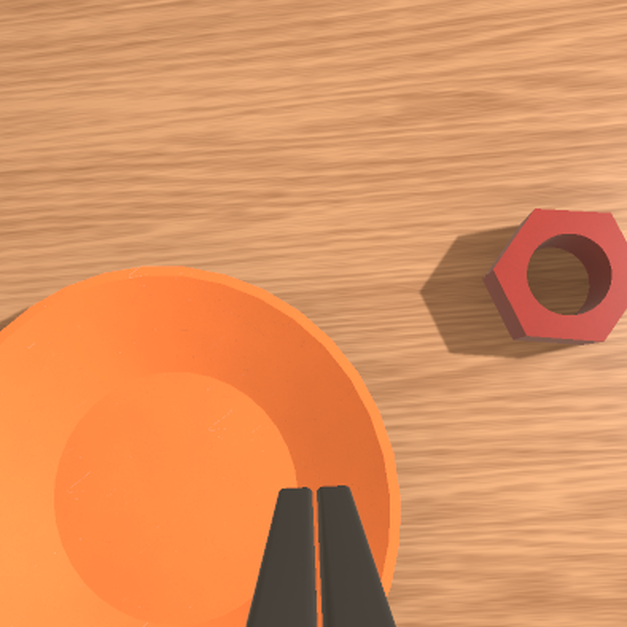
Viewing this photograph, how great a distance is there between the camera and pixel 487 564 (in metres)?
0.20

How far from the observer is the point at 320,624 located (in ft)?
0.63

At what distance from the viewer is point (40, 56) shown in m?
0.24

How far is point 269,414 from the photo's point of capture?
211 mm

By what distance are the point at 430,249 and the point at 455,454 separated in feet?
0.22

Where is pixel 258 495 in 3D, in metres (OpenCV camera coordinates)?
(-0.018, 0.060, 0.209)

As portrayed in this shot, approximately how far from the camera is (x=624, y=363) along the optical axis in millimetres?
205

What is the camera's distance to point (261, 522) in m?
0.21

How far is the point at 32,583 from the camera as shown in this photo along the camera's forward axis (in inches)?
8.16

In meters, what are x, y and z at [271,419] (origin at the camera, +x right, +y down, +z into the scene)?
(-0.014, 0.035, 0.211)

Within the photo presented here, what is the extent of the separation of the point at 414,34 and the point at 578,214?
0.09 meters

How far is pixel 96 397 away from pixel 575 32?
0.20 metres

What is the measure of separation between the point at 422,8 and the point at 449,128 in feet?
0.14

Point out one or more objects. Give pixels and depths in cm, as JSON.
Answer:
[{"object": "plate", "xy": [139, 498], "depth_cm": 21.3}, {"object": "nut", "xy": [599, 263], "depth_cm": 19.7}]

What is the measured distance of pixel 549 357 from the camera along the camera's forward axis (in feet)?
0.68
